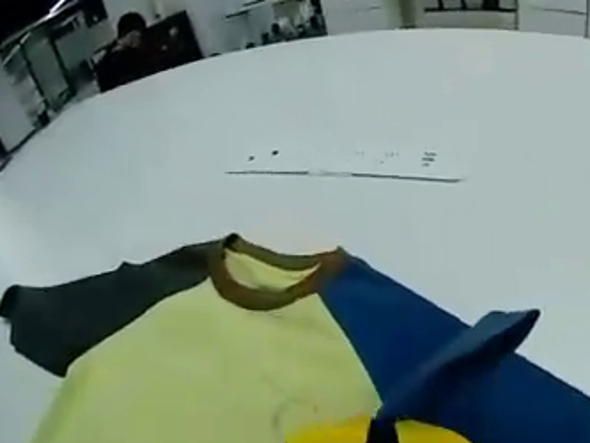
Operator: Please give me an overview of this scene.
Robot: A shirt with differently coloured parts is spread out on a large white table, with a thin pale strip lying beyond its collar. Part of something bright yellow shows at the bottom edge of the view. In the dim background there is a person at the upper left and some cluttered shelves or equipment.
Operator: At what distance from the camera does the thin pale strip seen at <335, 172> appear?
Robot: Approximately 0.420 m.
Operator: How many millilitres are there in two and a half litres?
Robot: There are 2,500 millilitres in two and a half litres.
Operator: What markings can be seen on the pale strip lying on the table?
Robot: It has a few small dark marks, with some near its left end and a little cluster near its right end.
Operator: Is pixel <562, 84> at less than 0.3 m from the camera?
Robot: No.
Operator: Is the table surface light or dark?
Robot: Light
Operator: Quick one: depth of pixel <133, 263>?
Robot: Maybe 0.406 m.
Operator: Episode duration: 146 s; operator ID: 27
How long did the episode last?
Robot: 146 s
